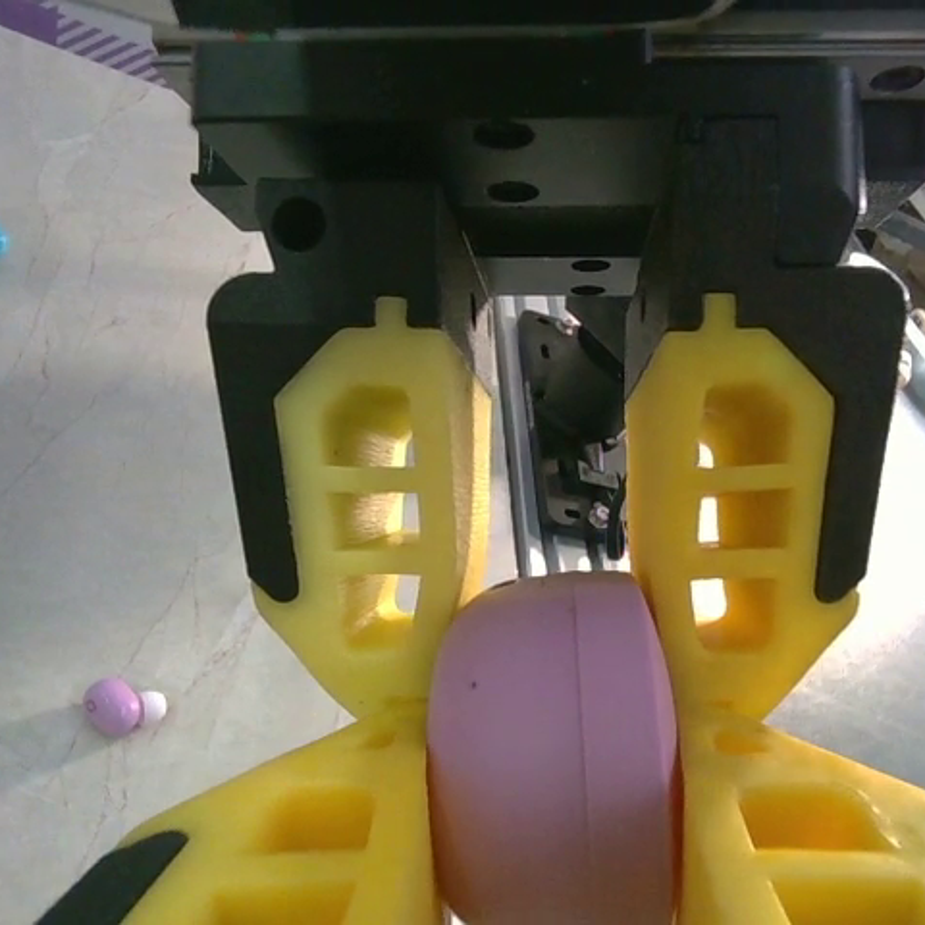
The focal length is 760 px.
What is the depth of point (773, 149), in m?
0.08
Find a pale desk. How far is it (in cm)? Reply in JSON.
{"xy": [64, 484], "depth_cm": 33.1}
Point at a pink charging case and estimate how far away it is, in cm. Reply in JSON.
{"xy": [550, 754], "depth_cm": 7.1}
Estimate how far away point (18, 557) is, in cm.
30.3
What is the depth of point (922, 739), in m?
0.48
